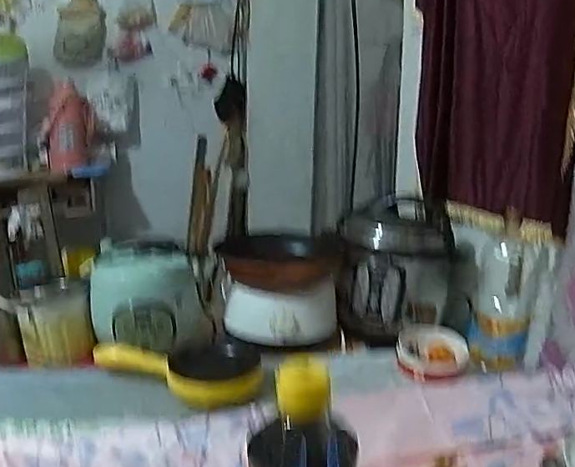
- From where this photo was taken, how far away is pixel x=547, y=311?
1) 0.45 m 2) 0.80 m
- 2)
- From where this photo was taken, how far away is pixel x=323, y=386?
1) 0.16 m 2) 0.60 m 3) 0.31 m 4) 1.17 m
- 3)
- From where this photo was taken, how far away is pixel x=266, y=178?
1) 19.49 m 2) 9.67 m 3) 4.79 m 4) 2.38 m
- 4)
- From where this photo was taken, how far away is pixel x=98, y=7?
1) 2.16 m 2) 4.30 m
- 1)
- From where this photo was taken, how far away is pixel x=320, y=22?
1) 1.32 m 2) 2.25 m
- 2)
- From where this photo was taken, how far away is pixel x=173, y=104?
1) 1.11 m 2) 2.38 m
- 2)
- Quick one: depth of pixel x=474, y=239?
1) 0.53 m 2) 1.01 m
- 2)
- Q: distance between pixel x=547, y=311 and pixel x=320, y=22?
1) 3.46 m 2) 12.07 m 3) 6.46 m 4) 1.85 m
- 4)
